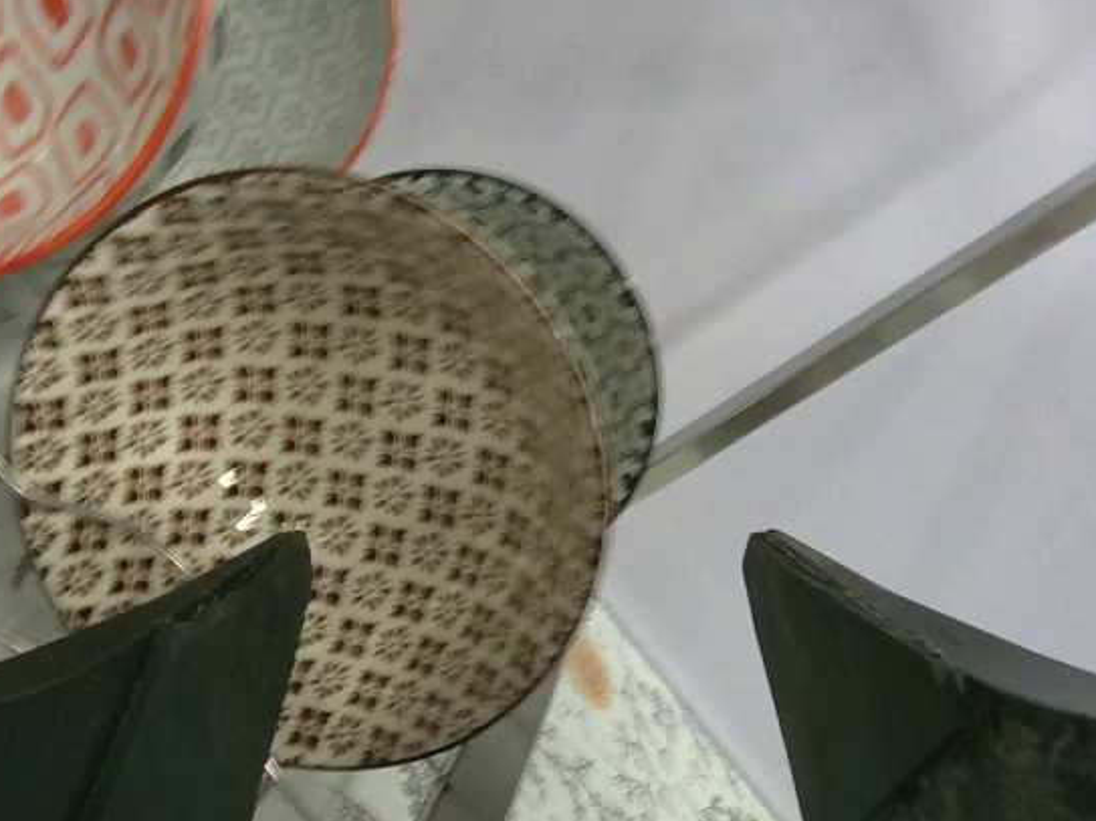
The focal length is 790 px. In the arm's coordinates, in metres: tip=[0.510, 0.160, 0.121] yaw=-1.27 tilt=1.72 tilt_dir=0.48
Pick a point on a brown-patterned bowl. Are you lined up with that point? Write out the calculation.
Brown-patterned bowl: pixel (285, 349)
Going straight down, the gripper lands at: (304, 676)
Error right in the image ≈ -0.046 m
Error up in the image ≈ 0.048 m
Image right, in the arm's axes = (cos(yaw), sin(yaw)) = (cos(-1.27), sin(-1.27)) = (0.296, -0.955)
Image up, in the arm's axes = (-sin(yaw), cos(yaw)) = (0.955, 0.296)
Move = error right · image right + error up · image up = -0.046 · (0.296, -0.955) + 0.048 · (0.955, 0.296) = (0.032, 0.058) m
Target = tip + move = (0.510, 0.160) + (0.032, 0.058) = (0.542, 0.218) m
Length of the move = √(0.032² + 0.058²) = 0.066 m
Lined up (within 0.02 m)? 0.066 ≥ 0.02, so no
